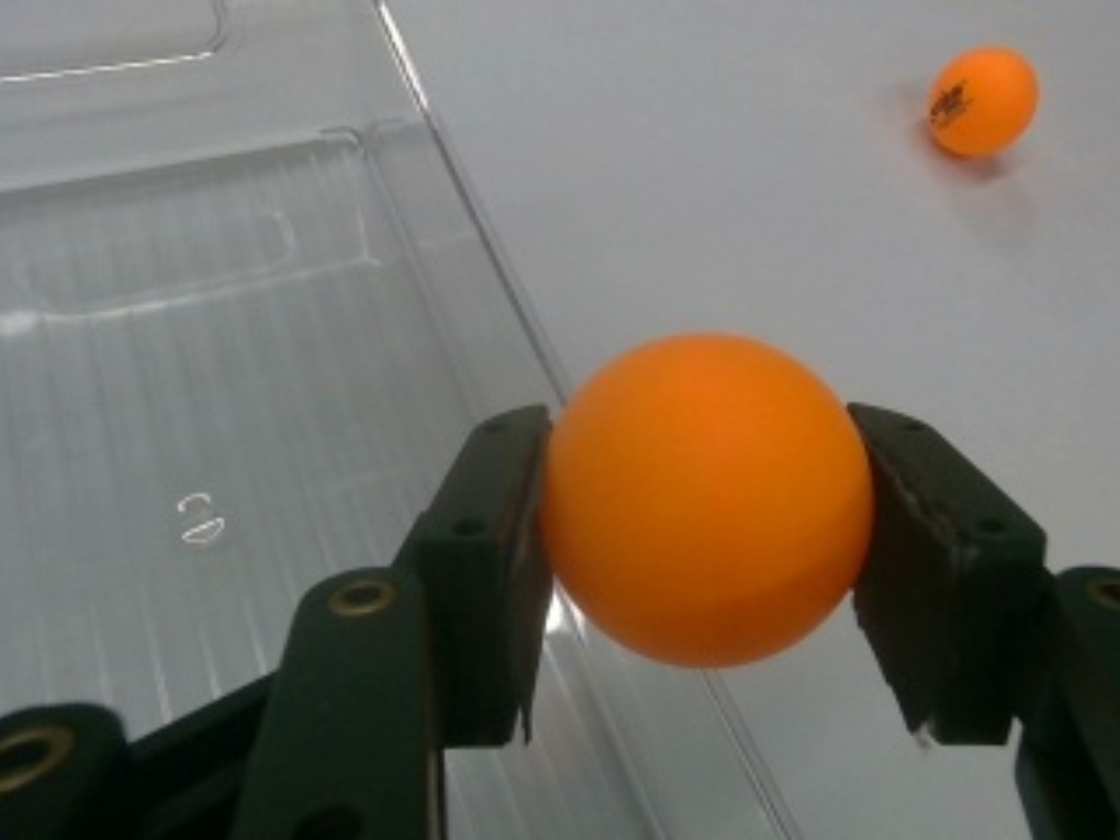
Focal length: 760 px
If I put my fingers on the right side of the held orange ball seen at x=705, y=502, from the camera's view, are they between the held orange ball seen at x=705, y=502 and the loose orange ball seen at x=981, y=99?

yes

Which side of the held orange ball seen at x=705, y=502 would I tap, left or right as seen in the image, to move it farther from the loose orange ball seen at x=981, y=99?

right

